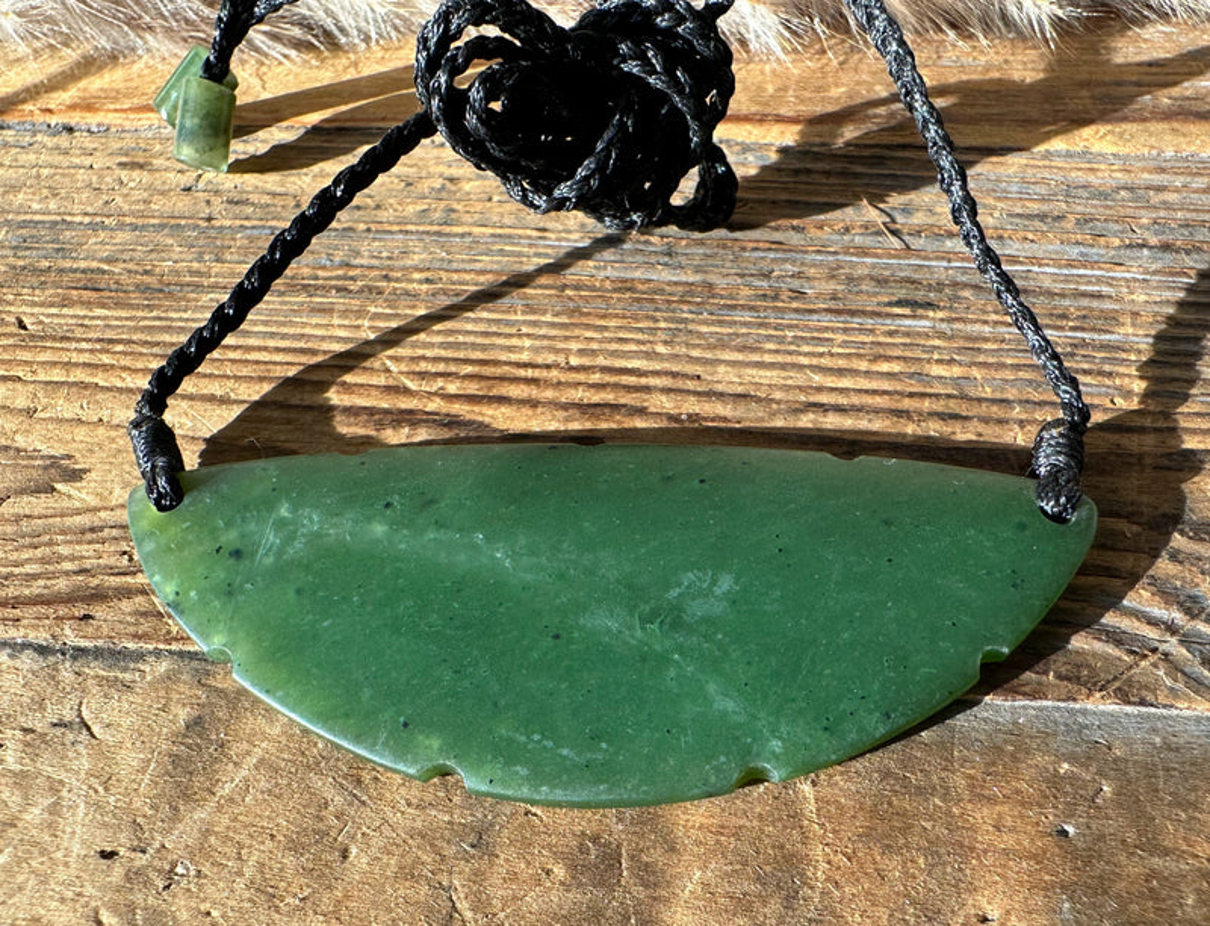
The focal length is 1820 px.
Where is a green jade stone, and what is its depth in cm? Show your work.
Location: (607, 604)
Edge pixels: (161, 596), (1045, 612)
Apparent span = √((1045 − 161)² + (612 − 596)²) = 884 px
Real span ≈ 7.8 cm
Distance from the camera = focal length × real span ÷ apparent span = 1820 × 7.8 ÷ 884 = 16.1 cm
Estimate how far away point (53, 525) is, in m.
0.17
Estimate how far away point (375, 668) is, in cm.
15.8
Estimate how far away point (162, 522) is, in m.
0.17
